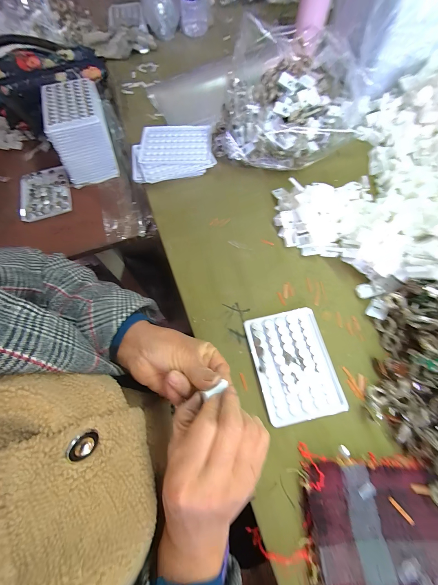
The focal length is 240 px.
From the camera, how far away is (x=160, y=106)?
52.2 cm

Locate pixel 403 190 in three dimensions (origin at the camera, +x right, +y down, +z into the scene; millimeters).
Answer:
(299, -166, 383)

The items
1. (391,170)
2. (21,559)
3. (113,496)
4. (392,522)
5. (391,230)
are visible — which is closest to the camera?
(21,559)

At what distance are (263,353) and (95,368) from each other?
19.5 cm

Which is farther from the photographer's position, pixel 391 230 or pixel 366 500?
pixel 391 230

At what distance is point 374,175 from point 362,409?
0.391 m

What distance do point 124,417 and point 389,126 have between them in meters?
0.631

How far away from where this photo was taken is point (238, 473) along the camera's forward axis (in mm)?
176

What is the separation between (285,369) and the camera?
0.296m

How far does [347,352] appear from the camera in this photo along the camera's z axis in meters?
0.314

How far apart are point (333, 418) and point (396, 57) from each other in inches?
24.59

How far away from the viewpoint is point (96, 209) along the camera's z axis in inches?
18.46

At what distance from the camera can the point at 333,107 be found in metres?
0.396

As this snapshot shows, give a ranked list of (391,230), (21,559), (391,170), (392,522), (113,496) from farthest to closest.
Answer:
(391,170) → (391,230) → (392,522) → (113,496) → (21,559)

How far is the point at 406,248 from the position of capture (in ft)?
1.004

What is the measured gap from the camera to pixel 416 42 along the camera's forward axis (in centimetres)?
41.3

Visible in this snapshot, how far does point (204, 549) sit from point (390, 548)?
18.5 centimetres

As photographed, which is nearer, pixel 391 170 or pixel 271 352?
pixel 271 352

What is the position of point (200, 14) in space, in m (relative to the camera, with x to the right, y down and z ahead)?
(-0.048, -0.707, 0.602)

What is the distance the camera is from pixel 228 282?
0.352 m

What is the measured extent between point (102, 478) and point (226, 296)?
233mm

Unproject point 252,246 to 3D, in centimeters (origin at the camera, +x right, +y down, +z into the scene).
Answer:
(5.3, -7.3, 37.4)

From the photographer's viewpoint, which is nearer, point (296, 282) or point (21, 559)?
point (21, 559)
